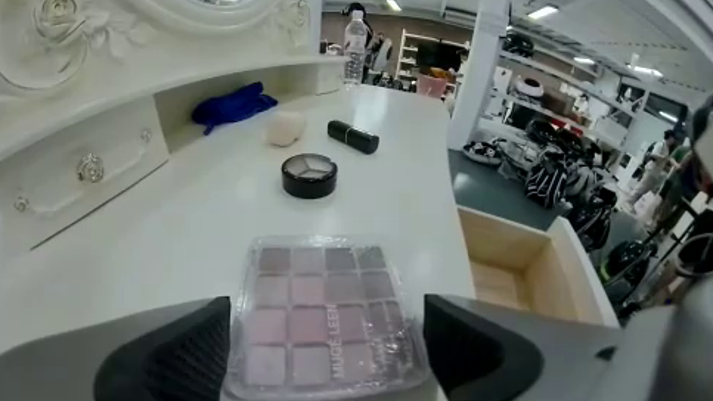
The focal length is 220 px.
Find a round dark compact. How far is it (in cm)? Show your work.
Pixel: (309, 176)
Edges: (282, 176), (335, 176)
Apparent span = 335 - 282 = 53 px
Actual span ≈ 4.4 cm
Distance = focal length × actual span / apparent span = 220 × 4.4 / 53 = 18.3 cm
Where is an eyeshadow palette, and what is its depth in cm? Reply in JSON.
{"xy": [322, 328], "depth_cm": 9.2}
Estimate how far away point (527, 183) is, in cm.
163.6
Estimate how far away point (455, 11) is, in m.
3.597
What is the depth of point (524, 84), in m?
1.822
